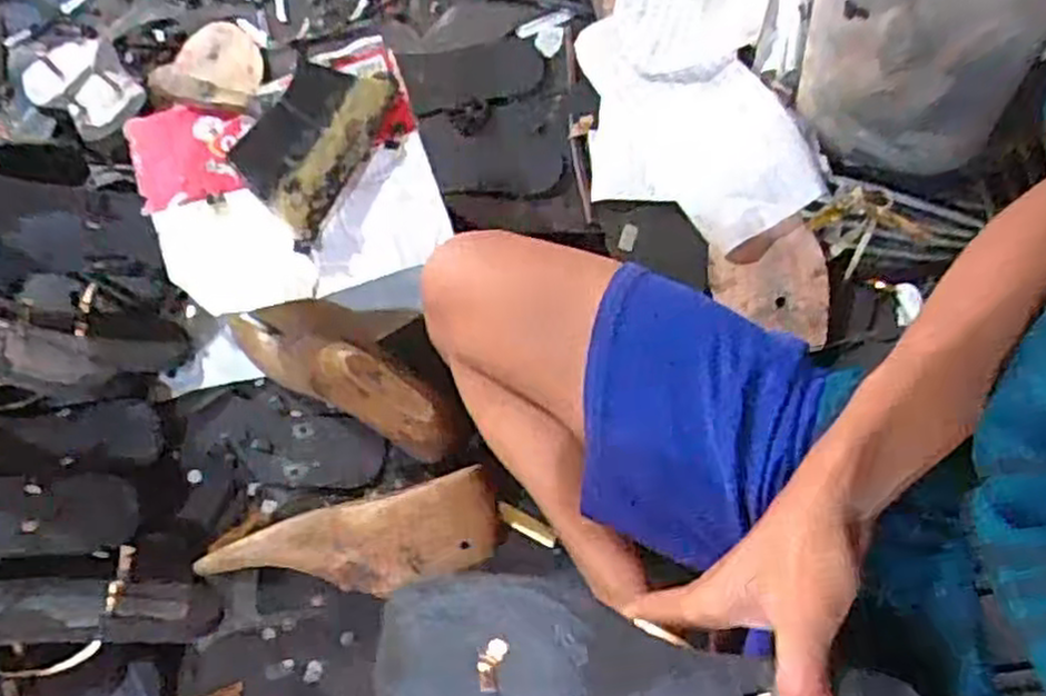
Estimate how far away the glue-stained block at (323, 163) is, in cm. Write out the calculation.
Edge pixels: (391, 71), (287, 226)
True size ≈ 15.0 cm
Size in the image = sqrt((391 - 287)^2 + (226 - 71)^2) = 187 px
Focal length ≈ 810 px
Distance from the camera = focal length * true size / size in the image = 810 * 15.0 / 187 = 65.0 cm
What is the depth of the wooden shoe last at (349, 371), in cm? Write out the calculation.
Edge pixels: (226, 319), (467, 448)
True size ≈ 22.8 cm
Size in the image = sqrt((467 - 226)^2 + (448 - 319)^2) = 273 px
Distance from the camera = focal length * true size / size in the image = 810 * 22.8 / 273 = 67.6 cm
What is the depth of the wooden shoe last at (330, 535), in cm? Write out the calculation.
Edge pixels: (198, 574), (494, 493)
True size ≈ 24.3 cm
Size in the image = sqrt((494 - 198)^2 + (574 - 493)^2) = 307 px
Distance from the camera = focal length * true size / size in the image = 810 * 24.3 / 307 = 64.1 cm
